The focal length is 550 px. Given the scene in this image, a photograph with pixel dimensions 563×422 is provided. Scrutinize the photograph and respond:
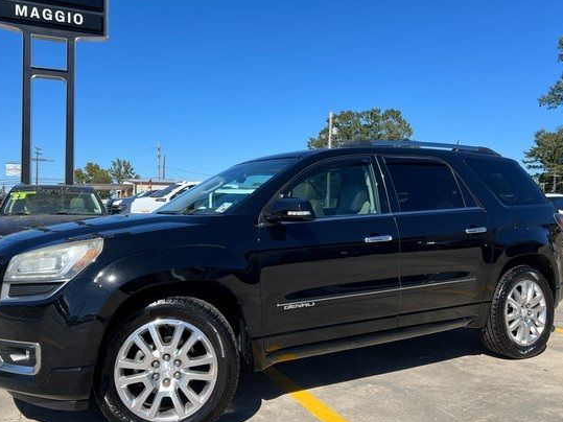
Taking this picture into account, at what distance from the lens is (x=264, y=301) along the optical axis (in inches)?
143

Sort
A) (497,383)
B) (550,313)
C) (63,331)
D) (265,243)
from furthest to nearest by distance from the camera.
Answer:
(550,313)
(497,383)
(265,243)
(63,331)

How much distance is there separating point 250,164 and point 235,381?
195 centimetres

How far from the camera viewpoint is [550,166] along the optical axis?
58381mm

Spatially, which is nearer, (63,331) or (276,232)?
(63,331)

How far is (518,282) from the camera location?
502 centimetres

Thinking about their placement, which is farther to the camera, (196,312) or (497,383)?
(497,383)

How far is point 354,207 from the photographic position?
4.25 meters

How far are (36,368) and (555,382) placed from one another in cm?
384

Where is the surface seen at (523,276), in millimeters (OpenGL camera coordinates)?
(2179, -586, -5048)

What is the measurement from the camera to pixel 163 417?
3.34 meters

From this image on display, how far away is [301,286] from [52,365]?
5.27 feet

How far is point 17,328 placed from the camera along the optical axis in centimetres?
315

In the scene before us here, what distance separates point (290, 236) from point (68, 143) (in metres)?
13.2

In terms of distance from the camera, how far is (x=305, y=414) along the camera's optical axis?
12.4ft

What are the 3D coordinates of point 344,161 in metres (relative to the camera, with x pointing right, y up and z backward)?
(0.49, 0.39, -4.37)

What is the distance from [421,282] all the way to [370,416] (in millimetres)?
1125

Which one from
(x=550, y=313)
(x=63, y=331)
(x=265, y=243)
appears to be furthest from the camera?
(x=550, y=313)

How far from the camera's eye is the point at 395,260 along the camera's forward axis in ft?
13.8

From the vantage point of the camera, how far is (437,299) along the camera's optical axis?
4459mm

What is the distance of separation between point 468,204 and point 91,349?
3282 millimetres

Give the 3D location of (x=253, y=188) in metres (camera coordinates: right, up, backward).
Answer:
(-0.21, 0.16, -4.03)

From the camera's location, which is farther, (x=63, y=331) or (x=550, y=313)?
(x=550, y=313)
